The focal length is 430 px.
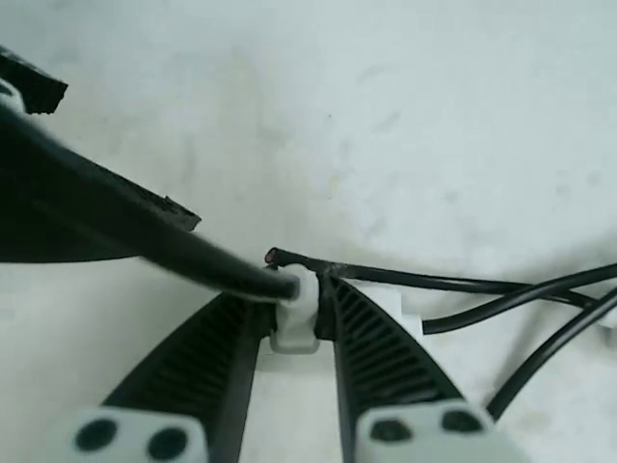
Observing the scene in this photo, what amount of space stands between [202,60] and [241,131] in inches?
1.45

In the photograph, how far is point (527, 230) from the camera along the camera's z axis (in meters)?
0.17

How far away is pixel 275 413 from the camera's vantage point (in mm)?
143

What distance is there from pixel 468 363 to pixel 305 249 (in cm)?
6.9

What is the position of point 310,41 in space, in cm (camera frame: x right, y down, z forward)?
(-0.3, -8.1, 18.5)

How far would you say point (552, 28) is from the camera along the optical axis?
194mm

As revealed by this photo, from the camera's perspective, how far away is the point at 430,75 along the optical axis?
0.18 m

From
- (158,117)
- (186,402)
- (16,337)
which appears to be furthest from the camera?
(158,117)

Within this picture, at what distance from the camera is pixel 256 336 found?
0.12m

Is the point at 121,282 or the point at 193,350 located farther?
the point at 121,282

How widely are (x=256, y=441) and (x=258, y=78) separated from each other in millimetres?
136

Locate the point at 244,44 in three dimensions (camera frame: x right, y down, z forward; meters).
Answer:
(-0.030, -0.078, 0.183)

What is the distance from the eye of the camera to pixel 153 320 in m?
0.15

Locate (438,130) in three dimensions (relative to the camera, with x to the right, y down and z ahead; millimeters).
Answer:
(49, -41, 176)

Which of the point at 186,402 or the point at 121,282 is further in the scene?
the point at 121,282

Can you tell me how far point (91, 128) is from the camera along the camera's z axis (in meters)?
0.17

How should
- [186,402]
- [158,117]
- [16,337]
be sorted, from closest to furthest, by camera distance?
[186,402], [16,337], [158,117]

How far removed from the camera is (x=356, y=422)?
7.9cm

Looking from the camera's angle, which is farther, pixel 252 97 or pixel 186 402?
pixel 252 97

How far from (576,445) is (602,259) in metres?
0.07

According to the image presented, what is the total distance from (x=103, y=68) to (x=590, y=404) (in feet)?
0.72

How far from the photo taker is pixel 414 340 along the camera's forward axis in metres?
0.10
